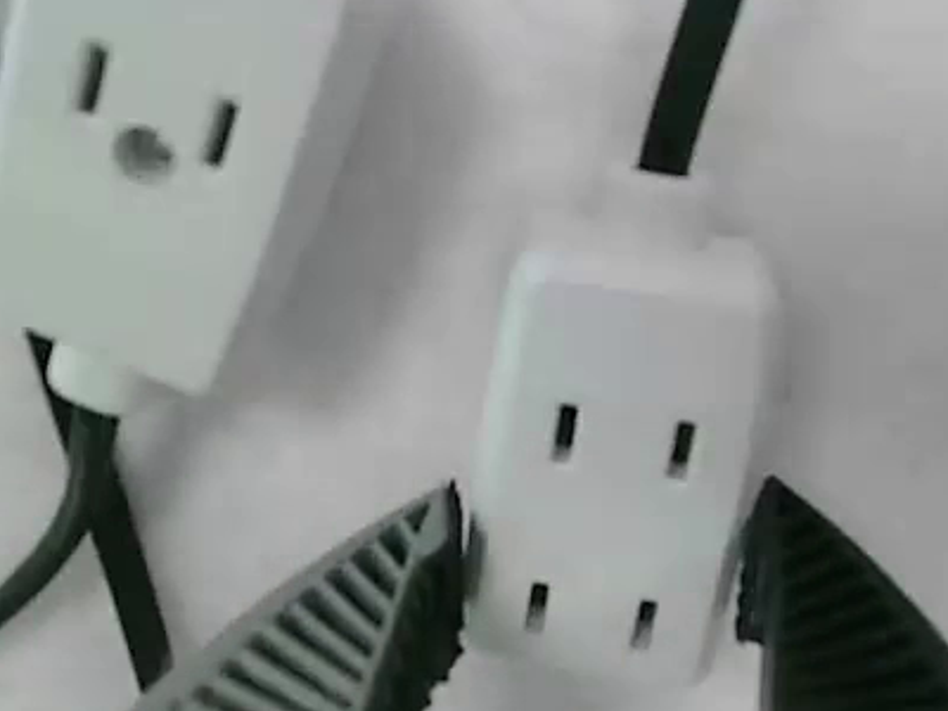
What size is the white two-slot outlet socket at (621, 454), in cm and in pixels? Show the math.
True span: about 5.6 cm
Opposite edges: (583, 676), (670, 176)
Span in the image = sqrt((670 - 583)^2 + (676 - 176)^2) = 508 px
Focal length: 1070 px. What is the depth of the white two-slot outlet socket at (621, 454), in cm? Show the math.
Distance from the camera = focal length * true span / span in the image = 1070 * 5.6 / 508 = 11.8 cm
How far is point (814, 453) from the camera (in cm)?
12.9
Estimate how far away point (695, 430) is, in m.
0.110
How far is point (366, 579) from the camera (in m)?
0.110
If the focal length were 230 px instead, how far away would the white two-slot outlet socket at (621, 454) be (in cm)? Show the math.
Distance from the camera = focal length * true span / span in the image = 230 * 5.6 / 508 = 2.5 cm
